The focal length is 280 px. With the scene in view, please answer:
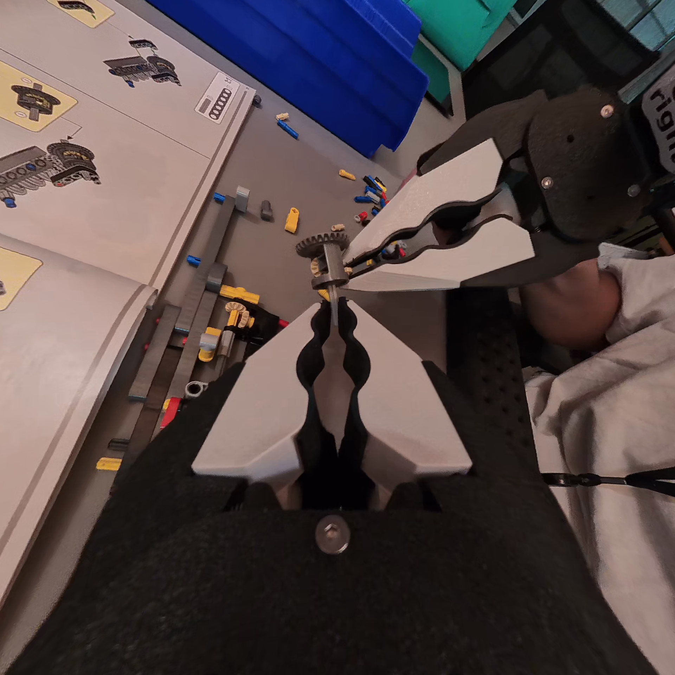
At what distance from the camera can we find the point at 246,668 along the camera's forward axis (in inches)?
1.45

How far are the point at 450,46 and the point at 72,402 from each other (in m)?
1.335

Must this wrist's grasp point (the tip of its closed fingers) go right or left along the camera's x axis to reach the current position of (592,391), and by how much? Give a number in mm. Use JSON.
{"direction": "right", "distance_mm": 281}

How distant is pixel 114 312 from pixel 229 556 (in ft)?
0.431

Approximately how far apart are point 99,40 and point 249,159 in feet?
0.422

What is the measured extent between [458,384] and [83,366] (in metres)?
0.256

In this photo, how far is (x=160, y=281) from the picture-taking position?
0.166m

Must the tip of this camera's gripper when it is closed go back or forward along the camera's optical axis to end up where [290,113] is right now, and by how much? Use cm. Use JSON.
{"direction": "forward", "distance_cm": 16.5}

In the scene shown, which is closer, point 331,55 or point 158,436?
point 158,436

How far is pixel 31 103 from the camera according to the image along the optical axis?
0.556ft

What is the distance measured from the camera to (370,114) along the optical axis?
1.050ft

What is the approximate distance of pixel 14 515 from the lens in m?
0.100

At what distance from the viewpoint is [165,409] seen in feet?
0.443

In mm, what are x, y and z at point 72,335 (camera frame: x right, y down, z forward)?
(-115, -1, 123)

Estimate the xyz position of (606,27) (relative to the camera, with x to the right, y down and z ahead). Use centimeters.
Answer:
(77.1, -88.6, 81.0)

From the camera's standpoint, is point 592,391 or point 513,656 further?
point 592,391

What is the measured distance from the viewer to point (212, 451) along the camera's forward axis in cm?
6.8

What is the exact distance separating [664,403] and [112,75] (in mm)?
530

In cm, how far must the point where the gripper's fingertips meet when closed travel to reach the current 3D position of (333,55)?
29.5

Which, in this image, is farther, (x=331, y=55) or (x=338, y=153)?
(x=338, y=153)

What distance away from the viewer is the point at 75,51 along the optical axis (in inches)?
7.93

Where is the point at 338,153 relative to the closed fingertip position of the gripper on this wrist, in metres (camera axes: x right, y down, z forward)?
(0.001, -0.203, 0.182)

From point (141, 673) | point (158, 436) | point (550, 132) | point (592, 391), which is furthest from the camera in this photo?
point (592, 391)

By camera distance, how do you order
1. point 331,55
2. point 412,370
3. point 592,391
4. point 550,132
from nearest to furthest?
point 412,370 → point 550,132 → point 331,55 → point 592,391

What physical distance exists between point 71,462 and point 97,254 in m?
0.106

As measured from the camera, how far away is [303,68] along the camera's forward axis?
294 mm

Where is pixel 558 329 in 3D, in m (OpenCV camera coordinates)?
(0.263, -0.009, 0.337)
